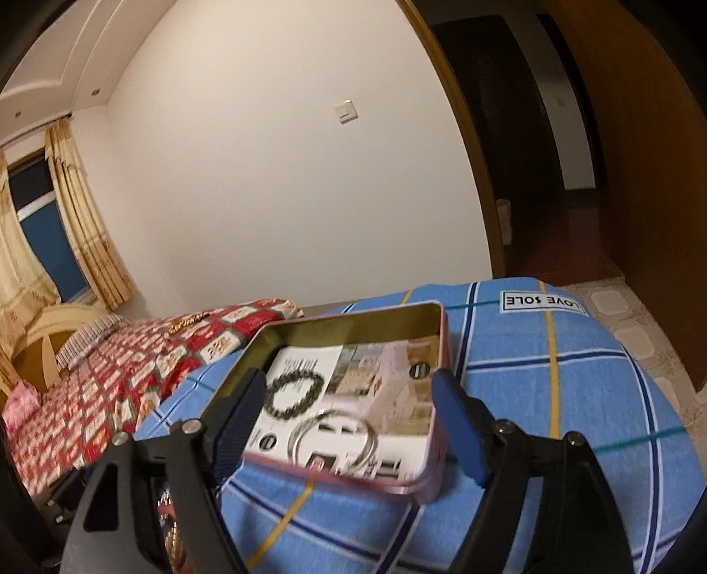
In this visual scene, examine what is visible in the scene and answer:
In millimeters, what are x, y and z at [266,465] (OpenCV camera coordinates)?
(-51, 106, 148)

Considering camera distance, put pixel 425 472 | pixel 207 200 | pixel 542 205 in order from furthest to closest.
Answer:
pixel 542 205 > pixel 207 200 > pixel 425 472

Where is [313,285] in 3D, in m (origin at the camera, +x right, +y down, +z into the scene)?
(-0.182, -0.092, 1.533)

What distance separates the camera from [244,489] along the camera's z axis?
0.169 meters

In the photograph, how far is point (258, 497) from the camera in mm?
160

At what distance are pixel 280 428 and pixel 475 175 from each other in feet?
3.679

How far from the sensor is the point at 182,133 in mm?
1231

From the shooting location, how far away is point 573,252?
1.256 metres

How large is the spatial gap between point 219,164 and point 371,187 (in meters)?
0.893

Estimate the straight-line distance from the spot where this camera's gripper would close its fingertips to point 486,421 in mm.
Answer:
71

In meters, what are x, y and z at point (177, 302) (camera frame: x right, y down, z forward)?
(-1.474, 0.002, 2.063)

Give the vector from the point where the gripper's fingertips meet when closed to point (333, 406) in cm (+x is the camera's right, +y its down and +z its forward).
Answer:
(-1.1, 5.3, 9.0)

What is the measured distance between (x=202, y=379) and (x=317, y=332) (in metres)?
0.186

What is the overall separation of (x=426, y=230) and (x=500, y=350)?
1051 millimetres

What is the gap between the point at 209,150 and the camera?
1.252 m

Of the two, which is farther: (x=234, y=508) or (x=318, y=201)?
(x=318, y=201)

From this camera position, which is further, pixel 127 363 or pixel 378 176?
pixel 378 176

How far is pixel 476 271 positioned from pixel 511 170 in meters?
1.622

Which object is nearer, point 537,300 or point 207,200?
point 537,300

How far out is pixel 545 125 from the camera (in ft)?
5.107

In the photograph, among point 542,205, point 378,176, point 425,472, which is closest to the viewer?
point 425,472

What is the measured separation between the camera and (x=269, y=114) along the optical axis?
105.3 centimetres

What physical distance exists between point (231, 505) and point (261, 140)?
4.680ft

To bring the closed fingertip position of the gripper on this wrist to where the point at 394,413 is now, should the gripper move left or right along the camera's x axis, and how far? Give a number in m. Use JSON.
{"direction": "right", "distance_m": 0.036}

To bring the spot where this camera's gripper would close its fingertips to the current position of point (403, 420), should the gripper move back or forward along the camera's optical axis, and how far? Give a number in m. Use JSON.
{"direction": "forward", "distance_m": 0.051}

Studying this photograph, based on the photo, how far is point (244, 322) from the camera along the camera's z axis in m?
0.517

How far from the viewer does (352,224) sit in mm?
1253
